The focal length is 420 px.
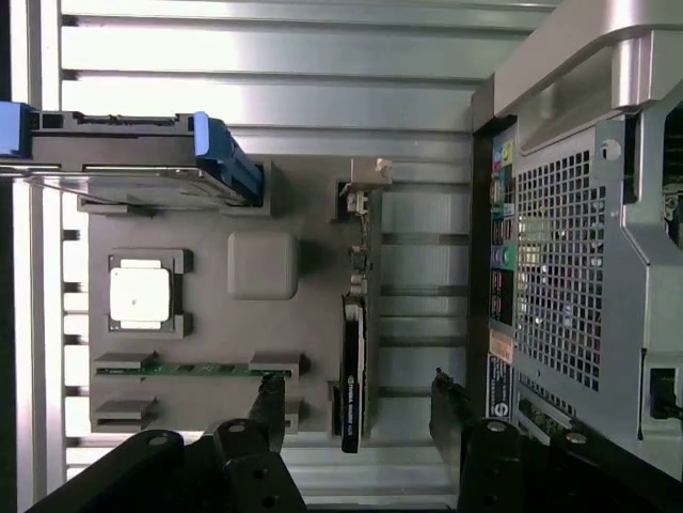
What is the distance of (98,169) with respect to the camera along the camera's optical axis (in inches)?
6.47

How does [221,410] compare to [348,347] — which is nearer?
[348,347]

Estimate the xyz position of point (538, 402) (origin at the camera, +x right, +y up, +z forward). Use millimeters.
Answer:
(118, -84, 249)

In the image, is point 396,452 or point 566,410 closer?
point 566,410

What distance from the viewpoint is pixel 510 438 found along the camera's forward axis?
97 millimetres

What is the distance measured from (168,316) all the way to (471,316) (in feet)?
0.72

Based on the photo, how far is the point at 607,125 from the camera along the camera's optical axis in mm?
171

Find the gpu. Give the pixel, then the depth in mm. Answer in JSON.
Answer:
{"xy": [352, 352], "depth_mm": 244}

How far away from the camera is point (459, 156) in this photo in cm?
32.3

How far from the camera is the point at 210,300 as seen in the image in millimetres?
315

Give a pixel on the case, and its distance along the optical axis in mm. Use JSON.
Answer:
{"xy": [575, 247], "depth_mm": 204}

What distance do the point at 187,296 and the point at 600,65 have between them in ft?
0.94

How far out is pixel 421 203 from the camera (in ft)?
1.06

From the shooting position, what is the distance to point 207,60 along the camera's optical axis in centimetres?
31.6

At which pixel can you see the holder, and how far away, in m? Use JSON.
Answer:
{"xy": [261, 267], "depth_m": 0.176}

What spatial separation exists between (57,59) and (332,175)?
22.6cm

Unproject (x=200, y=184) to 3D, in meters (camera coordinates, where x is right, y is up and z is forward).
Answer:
(-0.064, 0.035, 0.190)

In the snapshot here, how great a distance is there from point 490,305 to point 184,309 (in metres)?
0.23

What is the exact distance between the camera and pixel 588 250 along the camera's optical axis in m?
0.19

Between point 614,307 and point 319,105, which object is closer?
point 614,307
